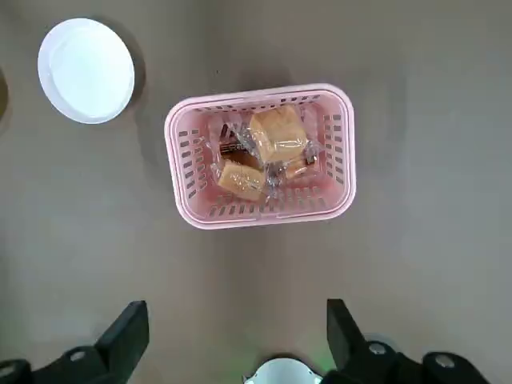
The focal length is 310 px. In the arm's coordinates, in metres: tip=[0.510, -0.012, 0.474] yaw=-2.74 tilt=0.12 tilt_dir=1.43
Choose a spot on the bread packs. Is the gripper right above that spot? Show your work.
Bread packs: pixel (256, 156)
Spot straight below the gripper: (265, 179)
Offset right in the picture: about -0.015 m
Offset up in the picture: about 0.036 m
Picture right, in the arm's axes = (cos(yaw), sin(yaw)) = (cos(-2.74), sin(-2.74)) = (-0.920, -0.391)
Picture up, in the arm's axes = (-sin(yaw), cos(yaw)) = (0.391, -0.920)
Move = offset right * picture right + offset up * picture up = -0.015 * (-0.920, -0.391) + 0.036 * (0.391, -0.920) = (0.028, -0.027) m
New position = tip + move = (0.510, -0.012) + (0.028, -0.027) = (0.538, -0.039) m
Length of the move = sqrt(0.028^2 + (-0.027)^2) = 0.039 m
Lined up (within 0.02 m)? 0.039 >= 0.02, so no
